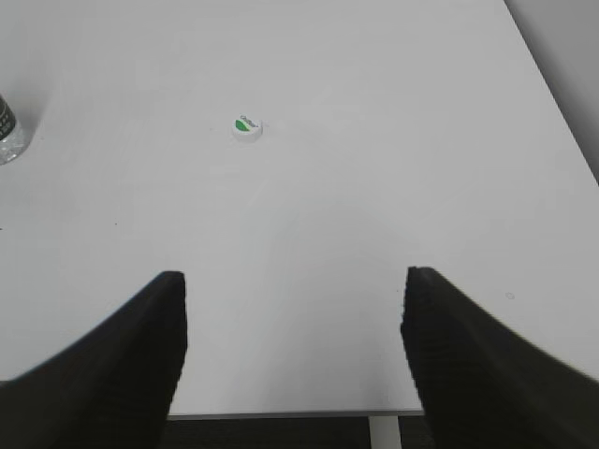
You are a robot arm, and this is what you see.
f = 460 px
**Is pixel (561, 327) nearer to the point the photo was taken from than pixel (505, 63)?
[a] No
[b] Yes**
b

**Tell me the distance from the viewpoint to pixel (15, 51).
[a] 114 cm
[b] 55 cm**
b

**Please report the distance between the lens and pixel (382, 119).
[a] 49 cm
[b] 107 cm
[c] 23 cm**
a

**Looking at this photo, what's the depth of pixel (107, 336)?
[a] 9 cm
[b] 5 cm**
a

**For this image, is pixel (90, 252) less than 22 cm away from the camera?
[a] No
[b] Yes**
a

**How far is pixel (505, 63) to pixel (561, 327)?
[a] 33 cm
[b] 16 cm**
a

**distance camera pixel (277, 41)
[a] 57 cm
[b] 38 cm
[c] 25 cm**
a

**Tell me the distance between pixel (15, 51) and pixel (90, 252).
[a] 31 cm
[b] 67 cm
[c] 142 cm
[d] 300 cm**
a

